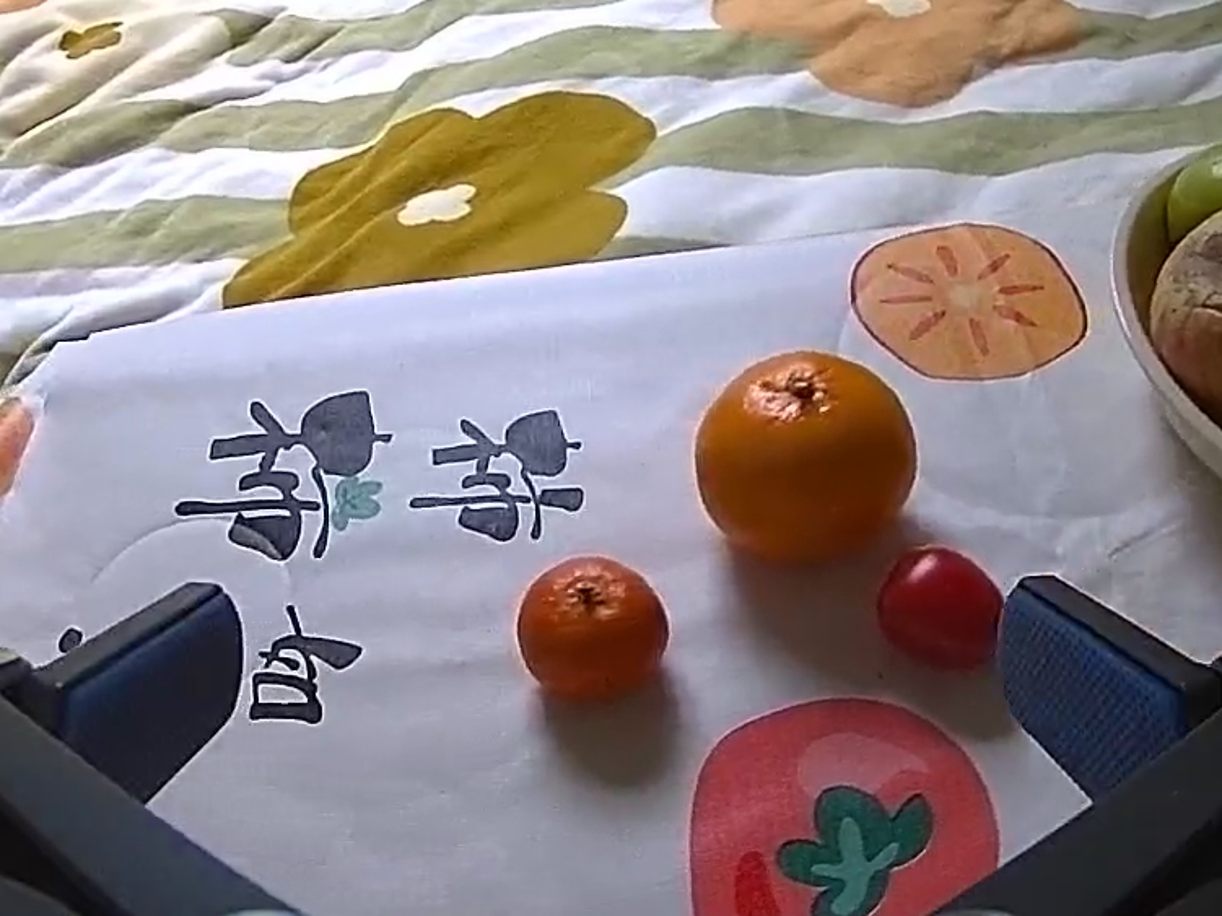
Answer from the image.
Set the gripper width for the orange at column 806, row 456: how wide is it in cm? Answer in JSON. Answer: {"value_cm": 6.0}
Depth estimate for the orange at column 806, row 456, please. [cm] Answer in JSON. Answer: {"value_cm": 31.5}
How far into the scene is the red cherry tomato at column 942, row 610, counting from the camera in cm? Answer in JSON. Answer: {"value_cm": 29.7}
